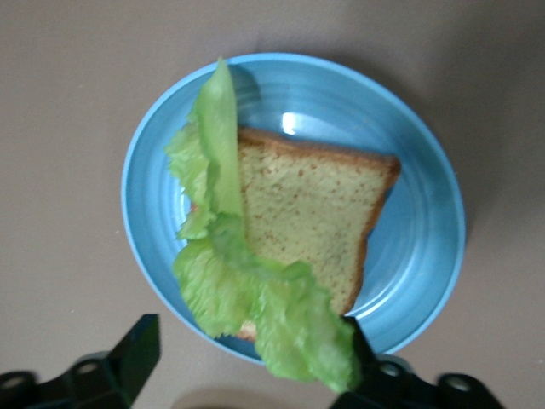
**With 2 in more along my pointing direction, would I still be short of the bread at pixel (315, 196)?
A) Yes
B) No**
B

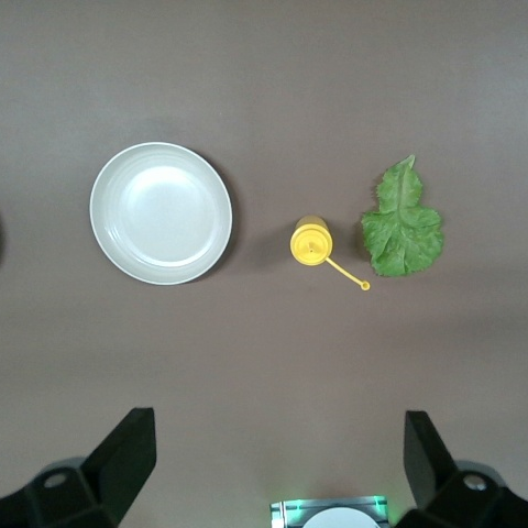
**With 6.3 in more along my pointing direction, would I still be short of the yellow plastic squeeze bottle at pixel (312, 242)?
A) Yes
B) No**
A

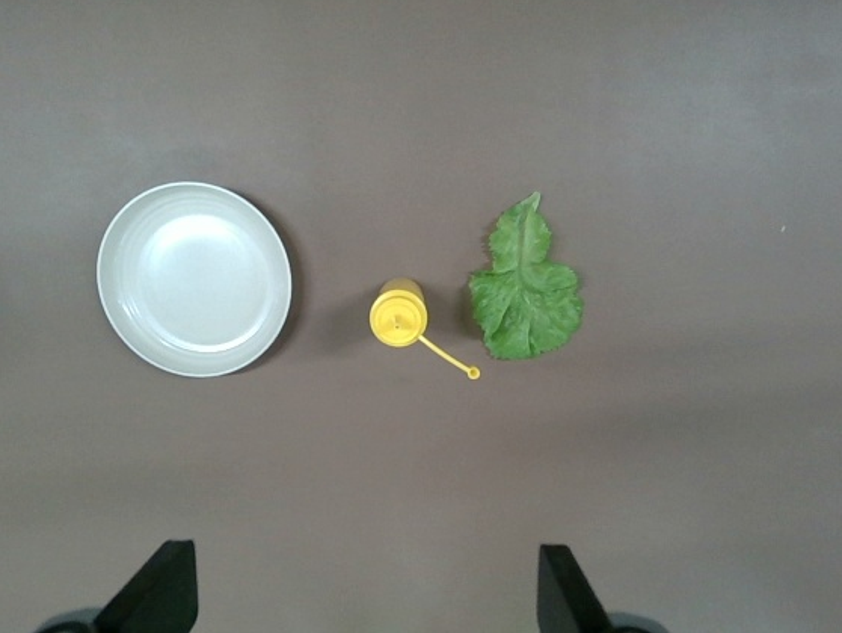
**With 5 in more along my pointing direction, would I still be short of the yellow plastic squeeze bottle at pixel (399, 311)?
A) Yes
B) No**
A

